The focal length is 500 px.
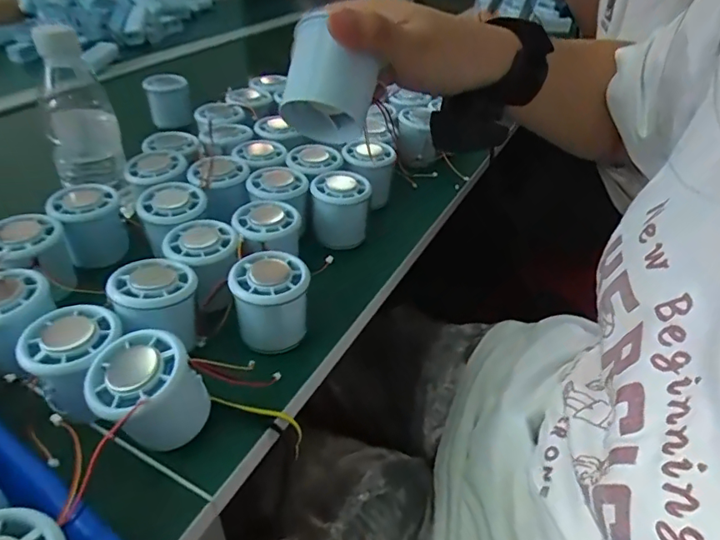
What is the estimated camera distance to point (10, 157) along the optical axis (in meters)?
0.81

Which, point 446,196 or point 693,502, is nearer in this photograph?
point 693,502

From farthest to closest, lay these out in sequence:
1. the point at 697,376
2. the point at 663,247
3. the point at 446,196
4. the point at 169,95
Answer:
the point at 169,95
the point at 446,196
the point at 663,247
the point at 697,376

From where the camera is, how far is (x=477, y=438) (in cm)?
45.8

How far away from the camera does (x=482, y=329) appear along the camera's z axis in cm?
61.2

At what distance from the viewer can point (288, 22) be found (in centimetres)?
147.9

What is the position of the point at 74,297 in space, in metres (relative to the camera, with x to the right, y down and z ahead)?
(-0.223, 0.022, 0.392)

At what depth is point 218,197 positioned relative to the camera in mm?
445

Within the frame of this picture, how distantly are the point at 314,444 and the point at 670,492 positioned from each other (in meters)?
0.38

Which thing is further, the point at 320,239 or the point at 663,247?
the point at 320,239

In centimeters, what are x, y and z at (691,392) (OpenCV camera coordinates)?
(14.6, 5.4, 22.2)

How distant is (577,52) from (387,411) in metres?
0.41

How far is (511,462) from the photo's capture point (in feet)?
1.32

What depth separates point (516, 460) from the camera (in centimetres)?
39.9

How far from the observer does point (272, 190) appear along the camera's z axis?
1.505 feet

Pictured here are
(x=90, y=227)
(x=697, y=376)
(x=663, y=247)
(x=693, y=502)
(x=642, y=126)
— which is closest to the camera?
(x=693, y=502)

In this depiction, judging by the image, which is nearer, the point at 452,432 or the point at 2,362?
the point at 2,362

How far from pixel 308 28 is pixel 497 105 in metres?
0.16

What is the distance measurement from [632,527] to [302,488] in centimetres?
32.5

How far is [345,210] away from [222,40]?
2.751 ft

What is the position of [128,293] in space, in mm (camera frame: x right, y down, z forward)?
(-153, 16, 332)

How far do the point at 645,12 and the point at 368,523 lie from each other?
66.4 centimetres

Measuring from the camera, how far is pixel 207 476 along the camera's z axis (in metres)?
0.30
